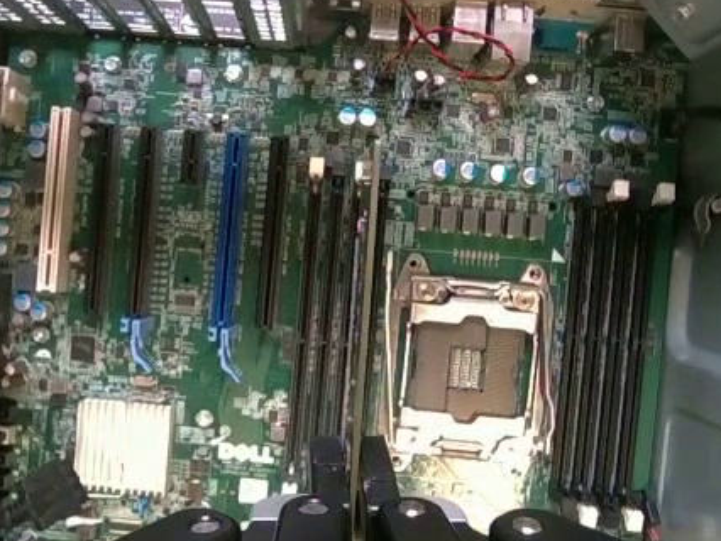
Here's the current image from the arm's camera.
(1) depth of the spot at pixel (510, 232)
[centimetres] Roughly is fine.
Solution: 31 centimeters
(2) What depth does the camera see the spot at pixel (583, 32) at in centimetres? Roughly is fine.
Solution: 31 centimeters
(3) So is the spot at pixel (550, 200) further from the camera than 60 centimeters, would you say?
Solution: No
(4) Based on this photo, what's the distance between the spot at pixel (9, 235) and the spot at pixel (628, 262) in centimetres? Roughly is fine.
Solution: 29 centimeters
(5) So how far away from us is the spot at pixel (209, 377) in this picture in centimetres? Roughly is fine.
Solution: 31 centimeters
